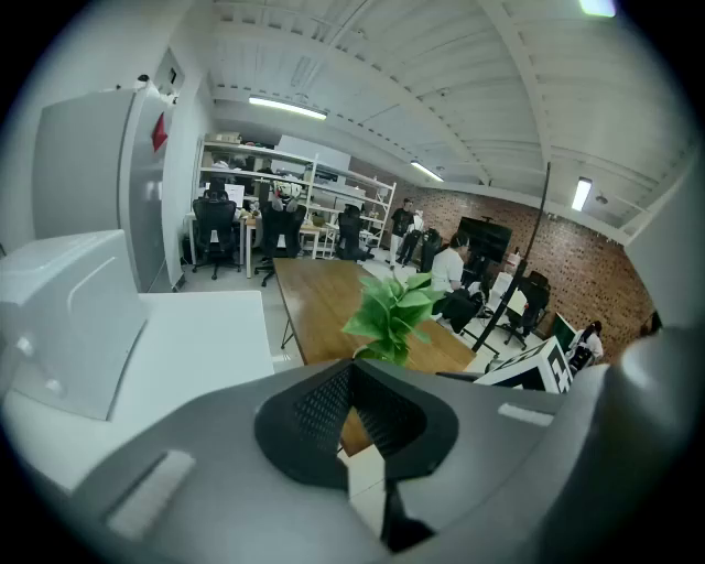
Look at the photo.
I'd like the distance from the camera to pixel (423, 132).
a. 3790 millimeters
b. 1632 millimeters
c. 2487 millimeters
c. 2487 millimeters
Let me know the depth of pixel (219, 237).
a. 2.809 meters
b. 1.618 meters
b. 1.618 meters
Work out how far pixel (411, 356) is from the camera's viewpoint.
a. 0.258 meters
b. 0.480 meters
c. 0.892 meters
b. 0.480 meters
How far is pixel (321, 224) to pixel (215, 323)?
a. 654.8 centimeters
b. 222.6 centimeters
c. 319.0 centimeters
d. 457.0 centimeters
c. 319.0 centimeters
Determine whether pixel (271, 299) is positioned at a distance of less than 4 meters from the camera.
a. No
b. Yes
b. Yes
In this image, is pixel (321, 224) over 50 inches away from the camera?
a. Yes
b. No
a. Yes
